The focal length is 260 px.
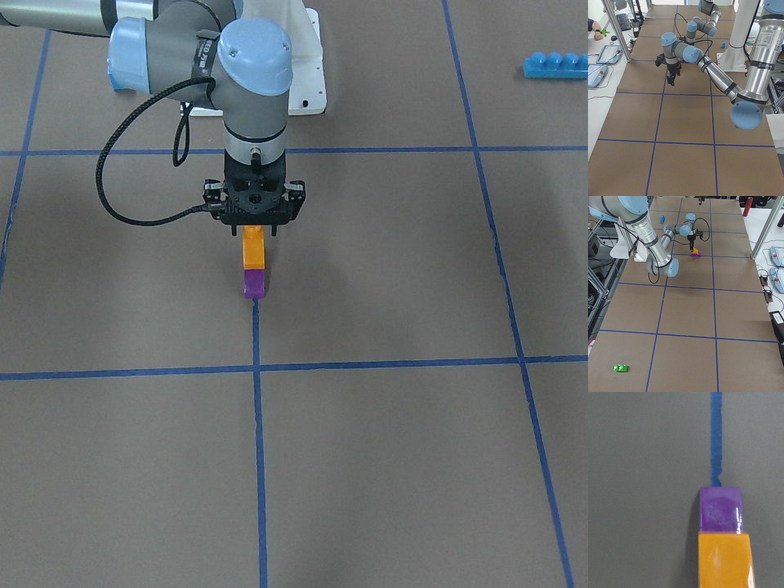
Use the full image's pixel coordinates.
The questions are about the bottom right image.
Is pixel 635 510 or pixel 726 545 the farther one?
pixel 635 510

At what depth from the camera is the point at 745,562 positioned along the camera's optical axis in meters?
0.15

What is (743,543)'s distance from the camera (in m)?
0.15

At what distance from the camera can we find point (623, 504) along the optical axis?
0.21 meters

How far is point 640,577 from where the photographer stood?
8.25 inches

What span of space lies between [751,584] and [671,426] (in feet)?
0.45

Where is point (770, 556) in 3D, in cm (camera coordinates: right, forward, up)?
(7.0, 20.6, -5.4)

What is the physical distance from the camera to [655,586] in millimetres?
209

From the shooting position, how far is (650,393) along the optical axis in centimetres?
21.8

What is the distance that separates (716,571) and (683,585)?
0.07 m

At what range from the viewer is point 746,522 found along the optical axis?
0.21 metres

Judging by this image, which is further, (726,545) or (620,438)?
(620,438)

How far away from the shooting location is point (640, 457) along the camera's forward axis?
21.5cm

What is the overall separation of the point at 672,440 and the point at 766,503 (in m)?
0.09

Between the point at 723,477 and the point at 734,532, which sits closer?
the point at 734,532

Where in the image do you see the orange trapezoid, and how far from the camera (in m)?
[725, 574], 0.146 m

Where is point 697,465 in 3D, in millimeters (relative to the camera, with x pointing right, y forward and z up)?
(10, 213, 21)

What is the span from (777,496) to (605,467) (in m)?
0.14
